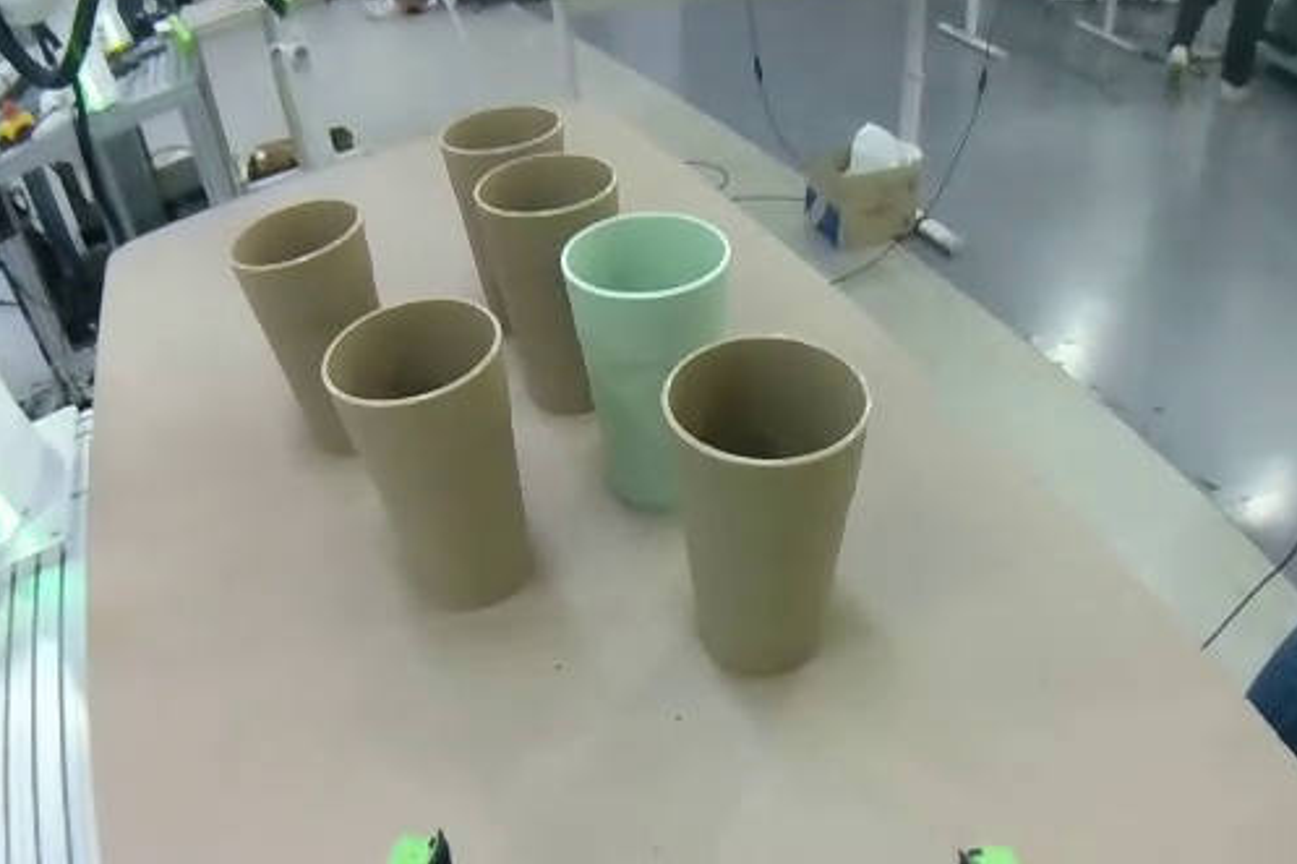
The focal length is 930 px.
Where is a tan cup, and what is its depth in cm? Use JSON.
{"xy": [768, 413], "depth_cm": 44.0}
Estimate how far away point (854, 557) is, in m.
0.534
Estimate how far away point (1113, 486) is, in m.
1.808
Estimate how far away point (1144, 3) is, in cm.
421.7
